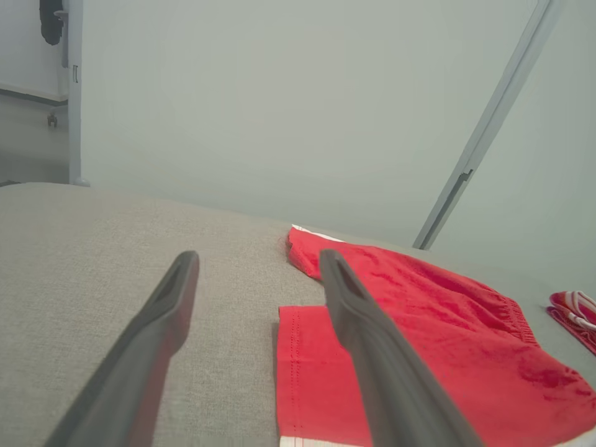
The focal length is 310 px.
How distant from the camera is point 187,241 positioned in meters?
0.371

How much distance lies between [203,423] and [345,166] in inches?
25.59

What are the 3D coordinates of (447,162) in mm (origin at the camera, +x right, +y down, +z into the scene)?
(378, -155, 823)

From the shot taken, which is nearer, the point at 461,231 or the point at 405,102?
the point at 405,102

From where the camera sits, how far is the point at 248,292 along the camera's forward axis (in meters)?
0.320

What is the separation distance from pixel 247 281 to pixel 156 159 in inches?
18.17

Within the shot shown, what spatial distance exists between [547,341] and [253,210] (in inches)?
22.88

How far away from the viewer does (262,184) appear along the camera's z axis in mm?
737

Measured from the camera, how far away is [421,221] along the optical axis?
2.938 feet

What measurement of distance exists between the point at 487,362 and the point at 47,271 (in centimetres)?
42.8

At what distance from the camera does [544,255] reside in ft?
3.510

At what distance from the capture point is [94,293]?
25.7cm

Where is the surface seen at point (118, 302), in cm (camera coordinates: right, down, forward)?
(-16.0, 7.1, 25.8)

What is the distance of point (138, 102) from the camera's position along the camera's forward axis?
59.0cm

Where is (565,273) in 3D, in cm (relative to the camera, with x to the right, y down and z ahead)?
(91.9, 17.2, 113.3)

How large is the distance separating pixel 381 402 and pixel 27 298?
0.975 feet

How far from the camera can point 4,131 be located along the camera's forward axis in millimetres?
1550

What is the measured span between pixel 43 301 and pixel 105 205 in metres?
0.188

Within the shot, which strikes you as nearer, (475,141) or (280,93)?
(280,93)

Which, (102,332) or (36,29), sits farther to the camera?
(36,29)

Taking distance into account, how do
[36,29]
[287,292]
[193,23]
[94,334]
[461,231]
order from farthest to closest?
[36,29] > [461,231] > [193,23] > [287,292] > [94,334]

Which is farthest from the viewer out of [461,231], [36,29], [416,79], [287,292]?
[36,29]

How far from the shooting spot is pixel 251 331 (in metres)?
0.277
